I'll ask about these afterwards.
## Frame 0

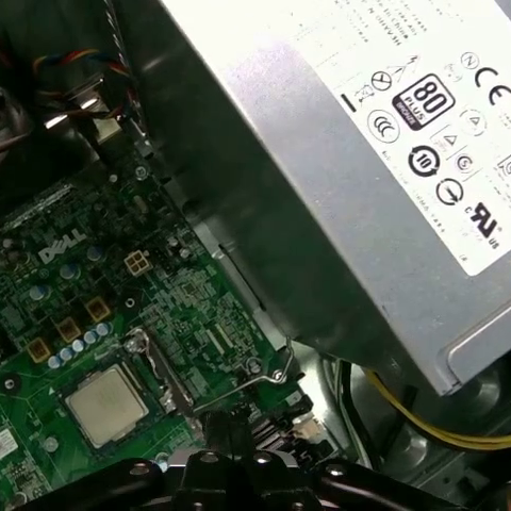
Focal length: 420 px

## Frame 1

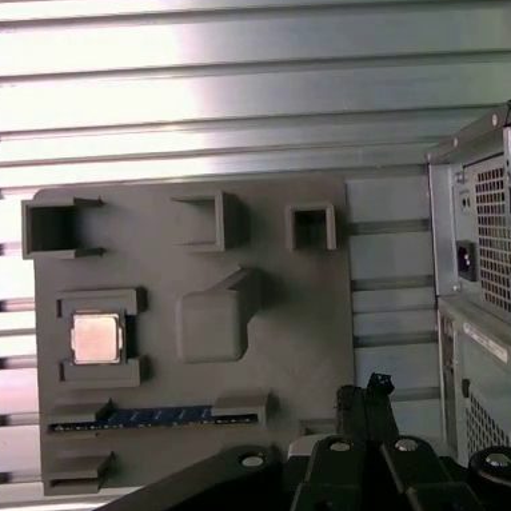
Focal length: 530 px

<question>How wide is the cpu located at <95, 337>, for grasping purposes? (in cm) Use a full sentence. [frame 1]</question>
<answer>The cpu located at <95, 337> has a width of 3.5 cm.</answer>
